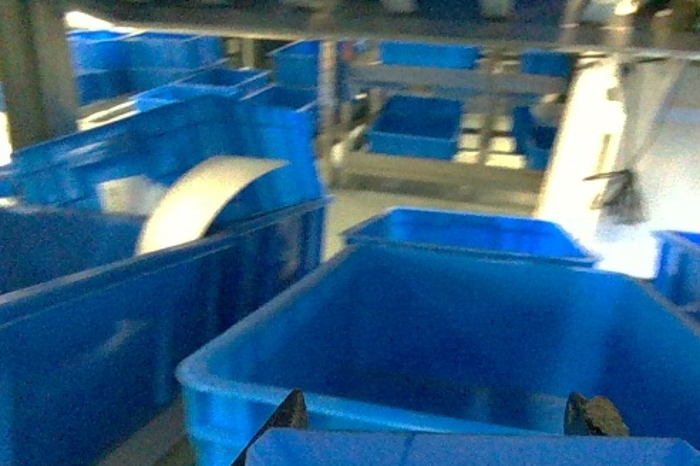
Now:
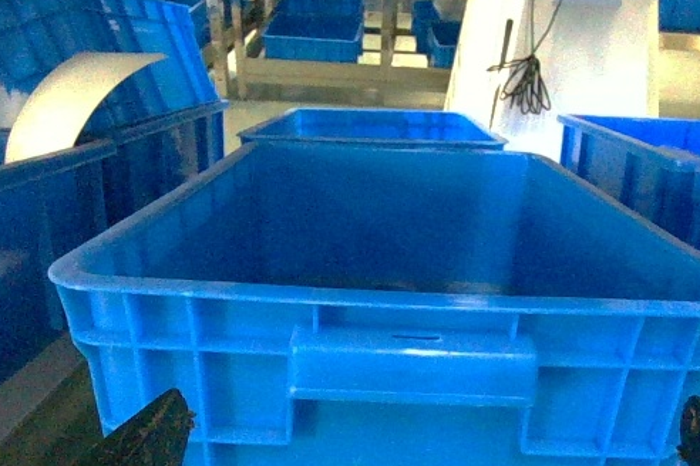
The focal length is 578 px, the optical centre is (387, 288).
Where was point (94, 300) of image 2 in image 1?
[214, 399]
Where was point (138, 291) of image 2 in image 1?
[253, 398]
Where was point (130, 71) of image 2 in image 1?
[254, 176]
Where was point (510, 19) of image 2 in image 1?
[608, 133]
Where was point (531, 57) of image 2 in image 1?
[629, 170]
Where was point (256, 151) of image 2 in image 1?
[357, 253]
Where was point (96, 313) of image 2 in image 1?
[213, 410]
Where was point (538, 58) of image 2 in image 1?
[636, 171]
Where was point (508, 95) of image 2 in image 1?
[604, 205]
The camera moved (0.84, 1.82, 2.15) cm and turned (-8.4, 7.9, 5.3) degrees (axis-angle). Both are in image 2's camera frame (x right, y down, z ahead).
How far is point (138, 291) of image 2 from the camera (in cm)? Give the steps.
In image 1: (253, 398)
Lens distortion: small
Corrected for the turn = (253, 398) rotated by (8.4, -7.9, -5.3) degrees = (176, 331)
Shift in y = 331 − 291 = 40 px
Pixels from centre = 331 − 288 = 43 px
Depth = (focal length × move down − pixels from centre × move ahead) ÷ shift = (578 × 1.82 − 43 × 2.15) ÷ 40 = (1051.96 − 92.45) ÷ 40 = 959.51 ÷ 40 = 24.0 cm
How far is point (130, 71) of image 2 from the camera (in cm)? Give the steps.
In image 1: (254, 176)
Lens distortion: small
Corrected for the turn = (254, 176) rotated by (8.4, -7.9, -5.3) degrees = (144, 96)
Shift in y = 96 − 71 = 25 px
Pixels from centre = 96 − 288 = -192 px
Depth = (focal length × move down − pixels from centre × move ahead) ÷ shift = (578 × 1.82 − (-192) × 2.15) ÷ 25 = (1051.96 − (-412.8)) ÷ 25 = 1464.76 ÷ 25 = 58.6 cm
